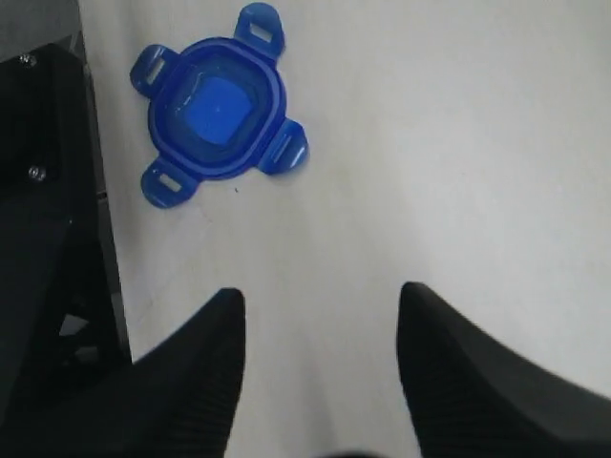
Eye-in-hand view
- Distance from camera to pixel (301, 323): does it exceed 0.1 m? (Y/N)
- Y
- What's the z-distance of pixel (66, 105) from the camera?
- 0.280 m
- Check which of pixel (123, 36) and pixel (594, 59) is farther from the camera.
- Pixel (123, 36)
